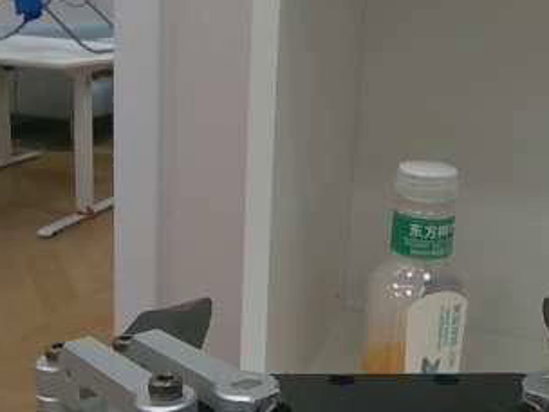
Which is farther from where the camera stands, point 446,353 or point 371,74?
point 371,74

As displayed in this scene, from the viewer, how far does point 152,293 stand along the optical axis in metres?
0.798

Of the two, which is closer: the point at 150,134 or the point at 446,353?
the point at 446,353

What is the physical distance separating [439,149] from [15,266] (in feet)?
7.839

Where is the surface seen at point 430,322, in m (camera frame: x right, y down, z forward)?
(0.100, 0.074, 0.452)

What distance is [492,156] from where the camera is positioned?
2.087ft

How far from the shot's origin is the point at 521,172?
0.631 metres

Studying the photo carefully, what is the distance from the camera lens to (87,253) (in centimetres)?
288.9

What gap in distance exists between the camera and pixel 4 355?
213.6 centimetres

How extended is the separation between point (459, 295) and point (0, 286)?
2.379m

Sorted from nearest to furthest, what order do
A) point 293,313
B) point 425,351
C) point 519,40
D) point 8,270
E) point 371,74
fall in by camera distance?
point 425,351 → point 293,313 → point 519,40 → point 371,74 → point 8,270

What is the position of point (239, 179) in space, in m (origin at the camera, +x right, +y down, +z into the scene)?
(-0.035, -0.028, 0.741)

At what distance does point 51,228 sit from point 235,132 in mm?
2511

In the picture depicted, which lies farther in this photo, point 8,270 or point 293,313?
point 8,270

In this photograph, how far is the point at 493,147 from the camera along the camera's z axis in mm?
633

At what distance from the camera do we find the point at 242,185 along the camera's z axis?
74.1 centimetres

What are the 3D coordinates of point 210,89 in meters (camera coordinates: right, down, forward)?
(-0.064, -0.119, 0.725)

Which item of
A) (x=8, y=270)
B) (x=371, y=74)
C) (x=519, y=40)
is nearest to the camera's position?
(x=519, y=40)

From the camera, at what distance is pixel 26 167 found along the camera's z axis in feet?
13.372

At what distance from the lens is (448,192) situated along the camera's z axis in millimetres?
444

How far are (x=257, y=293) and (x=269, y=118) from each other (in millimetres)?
117

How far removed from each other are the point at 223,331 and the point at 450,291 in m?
0.390
